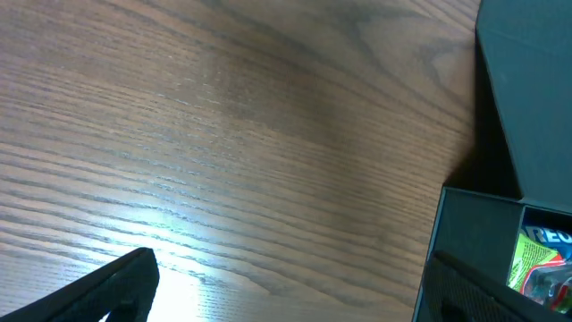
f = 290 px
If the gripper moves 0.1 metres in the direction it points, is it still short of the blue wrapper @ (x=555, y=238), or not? yes
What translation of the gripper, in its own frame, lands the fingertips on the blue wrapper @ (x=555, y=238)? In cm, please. Go 26.0 centimetres to the right, 11.8 centimetres down and 14.8 centimetres forward.
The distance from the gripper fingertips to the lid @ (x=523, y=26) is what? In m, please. The lid @ (x=523, y=26) is 0.367 metres away.
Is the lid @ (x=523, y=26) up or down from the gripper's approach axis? To aim directly at the lid @ (x=523, y=26), the end effector must shift, in its own frame, up.
